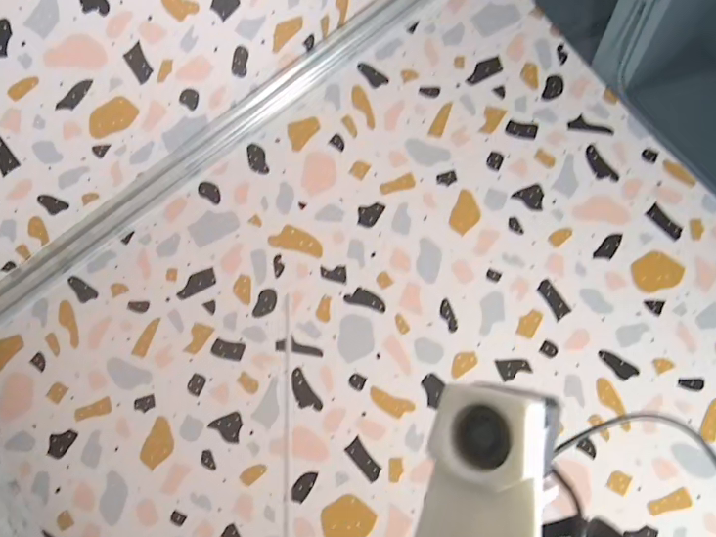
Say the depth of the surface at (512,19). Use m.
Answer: 0.994
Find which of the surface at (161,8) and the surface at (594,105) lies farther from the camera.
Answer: surface at (594,105)
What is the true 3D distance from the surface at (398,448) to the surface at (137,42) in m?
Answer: 0.527
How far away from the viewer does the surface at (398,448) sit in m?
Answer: 0.786
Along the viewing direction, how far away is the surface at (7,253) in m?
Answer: 0.799
